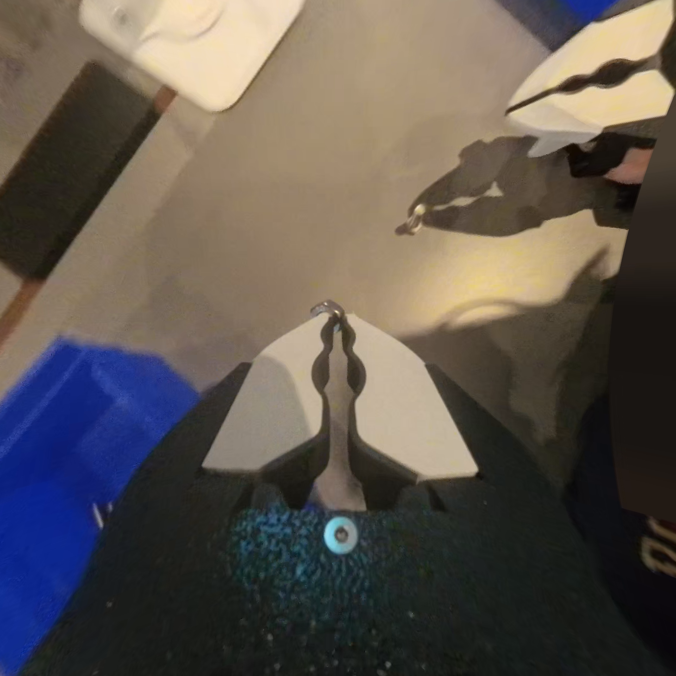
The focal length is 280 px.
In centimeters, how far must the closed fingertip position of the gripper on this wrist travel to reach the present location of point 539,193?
28.9

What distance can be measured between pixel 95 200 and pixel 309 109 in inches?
10.45

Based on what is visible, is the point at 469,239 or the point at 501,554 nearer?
the point at 501,554

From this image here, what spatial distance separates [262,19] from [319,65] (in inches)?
3.22

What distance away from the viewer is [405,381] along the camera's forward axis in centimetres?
8.9

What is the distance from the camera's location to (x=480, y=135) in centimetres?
29.7

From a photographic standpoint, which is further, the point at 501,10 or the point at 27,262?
the point at 27,262

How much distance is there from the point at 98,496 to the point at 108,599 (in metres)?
0.38

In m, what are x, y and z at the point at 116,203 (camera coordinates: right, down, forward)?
(-0.253, -0.154, 0.325)

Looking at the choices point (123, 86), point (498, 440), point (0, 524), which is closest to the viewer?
point (498, 440)

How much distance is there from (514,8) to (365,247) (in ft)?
0.97

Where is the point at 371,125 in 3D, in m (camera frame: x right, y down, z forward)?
(0.036, -0.230, 0.306)

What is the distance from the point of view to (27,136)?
335mm

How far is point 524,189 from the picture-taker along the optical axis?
0.958 ft

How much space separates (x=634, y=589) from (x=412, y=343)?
0.26m

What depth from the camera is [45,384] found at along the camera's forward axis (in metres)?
0.23

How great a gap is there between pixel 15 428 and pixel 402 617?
34.3 centimetres

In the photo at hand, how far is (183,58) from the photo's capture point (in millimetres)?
320

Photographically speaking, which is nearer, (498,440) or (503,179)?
(498,440)

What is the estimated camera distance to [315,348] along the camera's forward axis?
10.3 cm

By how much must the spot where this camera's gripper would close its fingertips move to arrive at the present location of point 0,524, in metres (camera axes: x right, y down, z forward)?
(-0.312, 0.181, 0.117)

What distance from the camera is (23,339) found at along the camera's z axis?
328mm

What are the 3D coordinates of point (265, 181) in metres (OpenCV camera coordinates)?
(-0.080, -0.172, 0.313)

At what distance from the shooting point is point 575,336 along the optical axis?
0.928 ft

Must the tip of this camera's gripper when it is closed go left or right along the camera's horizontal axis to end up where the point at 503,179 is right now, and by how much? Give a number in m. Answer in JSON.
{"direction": "right", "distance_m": 0.171}

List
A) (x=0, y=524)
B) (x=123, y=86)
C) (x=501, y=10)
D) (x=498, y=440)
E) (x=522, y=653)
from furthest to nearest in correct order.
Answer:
(x=123, y=86) > (x=501, y=10) > (x=0, y=524) > (x=498, y=440) > (x=522, y=653)

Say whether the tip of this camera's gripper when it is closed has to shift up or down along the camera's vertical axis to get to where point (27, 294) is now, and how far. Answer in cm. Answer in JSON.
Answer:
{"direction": "up", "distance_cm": 4.1}
